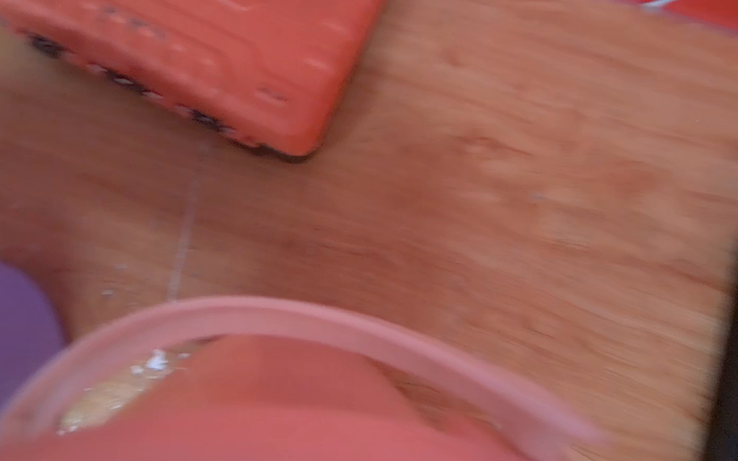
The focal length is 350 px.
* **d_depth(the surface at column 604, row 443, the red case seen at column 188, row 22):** 3.7 cm
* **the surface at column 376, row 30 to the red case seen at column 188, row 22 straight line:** 14.7 cm
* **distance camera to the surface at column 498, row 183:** 28.3 cm
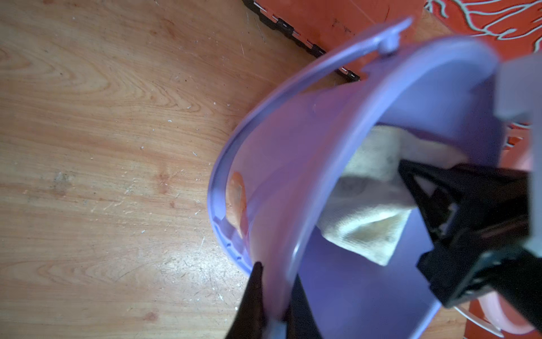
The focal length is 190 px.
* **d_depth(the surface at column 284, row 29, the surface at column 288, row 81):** 14.9 cm
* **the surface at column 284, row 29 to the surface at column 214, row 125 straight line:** 15.3 cm
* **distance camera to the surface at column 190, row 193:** 25.9 cm
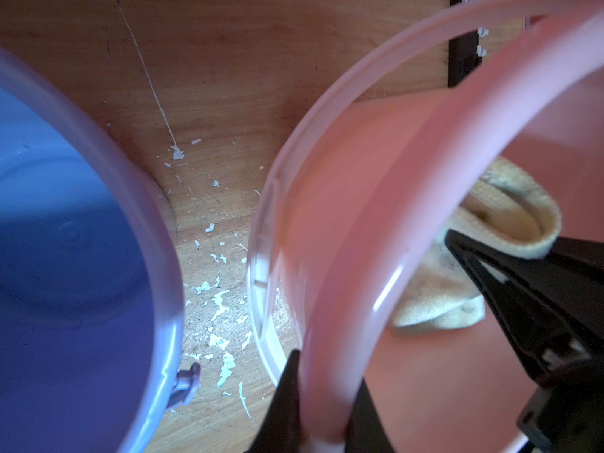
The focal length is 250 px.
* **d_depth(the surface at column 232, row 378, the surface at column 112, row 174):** 21.7 cm
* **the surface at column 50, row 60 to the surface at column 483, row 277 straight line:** 35.7 cm
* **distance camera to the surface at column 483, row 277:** 13.8 cm
